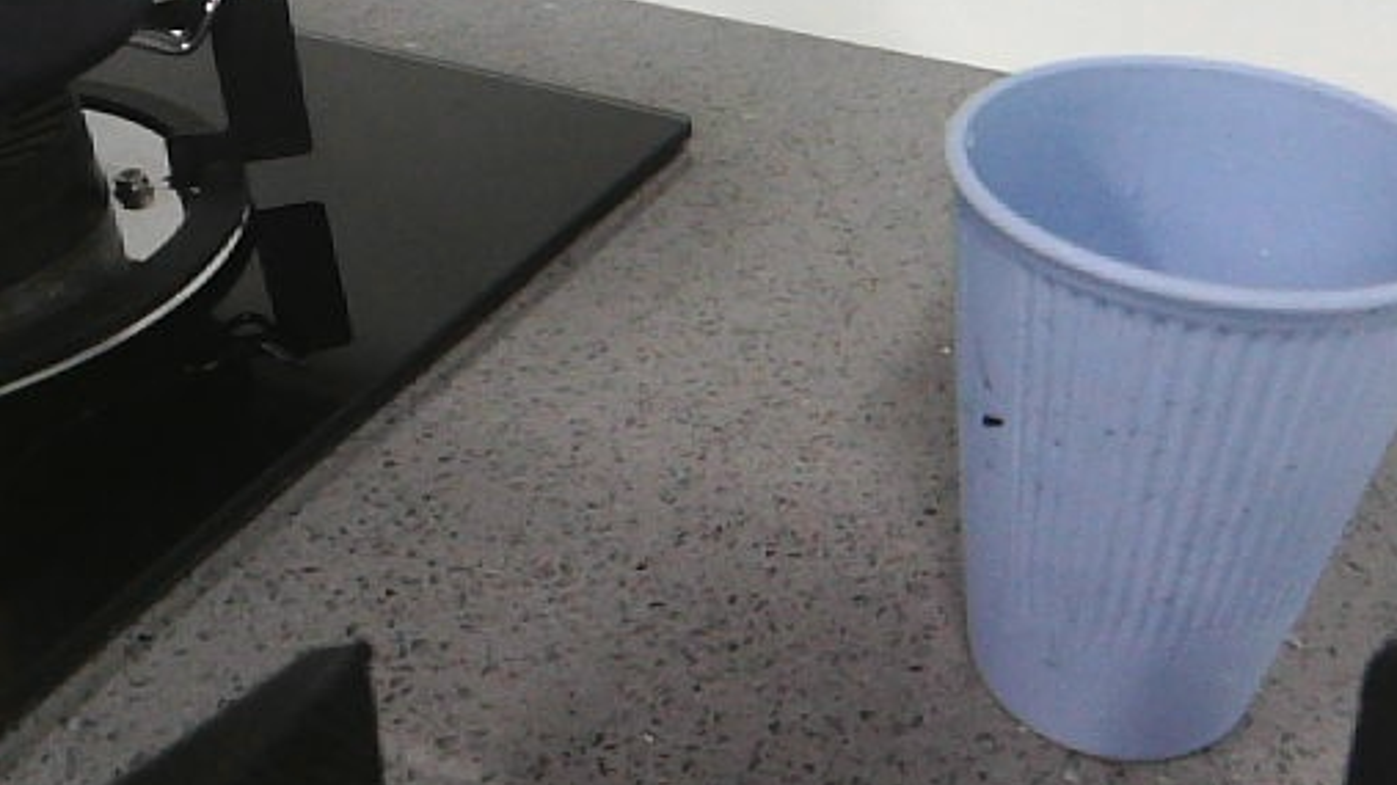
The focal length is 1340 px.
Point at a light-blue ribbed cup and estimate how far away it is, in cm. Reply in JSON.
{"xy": [1219, 257], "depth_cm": 24.6}
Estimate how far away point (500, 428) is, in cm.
31.6
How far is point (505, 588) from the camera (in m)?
0.273
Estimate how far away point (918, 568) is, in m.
0.285
